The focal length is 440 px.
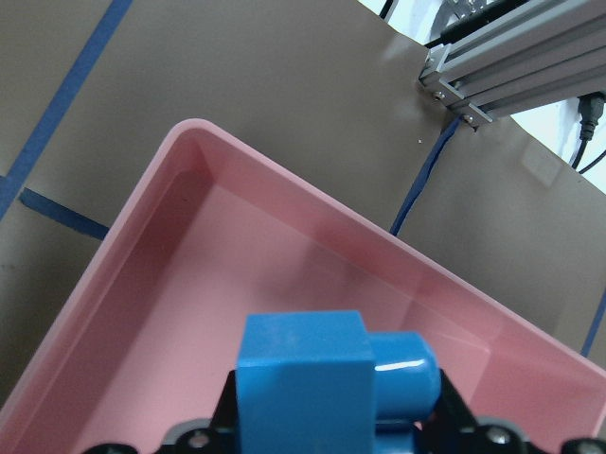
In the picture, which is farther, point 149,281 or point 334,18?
point 334,18

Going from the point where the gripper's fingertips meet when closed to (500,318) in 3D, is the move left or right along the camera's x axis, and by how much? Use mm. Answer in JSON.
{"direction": "right", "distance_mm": 111}

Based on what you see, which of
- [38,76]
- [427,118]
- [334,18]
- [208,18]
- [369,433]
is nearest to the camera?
[369,433]

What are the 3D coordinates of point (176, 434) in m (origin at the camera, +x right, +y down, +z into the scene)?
(-0.032, 0.051, 0.109)

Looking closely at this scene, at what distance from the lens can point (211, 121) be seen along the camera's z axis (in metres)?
0.301

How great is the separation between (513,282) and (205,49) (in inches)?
12.51

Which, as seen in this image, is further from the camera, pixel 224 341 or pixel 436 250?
pixel 436 250

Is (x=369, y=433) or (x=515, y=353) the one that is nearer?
(x=369, y=433)

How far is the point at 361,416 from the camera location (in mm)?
124

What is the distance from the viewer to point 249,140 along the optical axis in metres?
0.310

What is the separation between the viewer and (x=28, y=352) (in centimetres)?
27.1

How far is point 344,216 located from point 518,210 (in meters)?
0.232

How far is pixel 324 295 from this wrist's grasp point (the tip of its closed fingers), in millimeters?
167

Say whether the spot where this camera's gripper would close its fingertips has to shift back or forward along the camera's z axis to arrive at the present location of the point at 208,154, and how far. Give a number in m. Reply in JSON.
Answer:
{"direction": "forward", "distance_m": 0.078}

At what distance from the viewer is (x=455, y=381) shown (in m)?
0.369

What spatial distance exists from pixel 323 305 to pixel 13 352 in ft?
0.662

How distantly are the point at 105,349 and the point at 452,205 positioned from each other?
0.923 feet

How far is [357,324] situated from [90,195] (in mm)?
213

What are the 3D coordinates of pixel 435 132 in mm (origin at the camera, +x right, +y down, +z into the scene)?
(106, -78, 358)

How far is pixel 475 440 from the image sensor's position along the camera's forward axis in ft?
0.373

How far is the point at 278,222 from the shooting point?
314mm

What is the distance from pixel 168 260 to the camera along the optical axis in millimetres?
290

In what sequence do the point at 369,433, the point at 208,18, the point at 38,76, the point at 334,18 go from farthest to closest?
1. the point at 334,18
2. the point at 208,18
3. the point at 38,76
4. the point at 369,433

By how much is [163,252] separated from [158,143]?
0.237ft

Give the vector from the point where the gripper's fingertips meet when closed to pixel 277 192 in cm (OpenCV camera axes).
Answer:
(-2.8, -7.8, 8.6)

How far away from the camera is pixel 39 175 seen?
0.270 m

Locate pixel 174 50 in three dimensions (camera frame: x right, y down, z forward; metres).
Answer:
(-0.087, -0.119, 0.292)
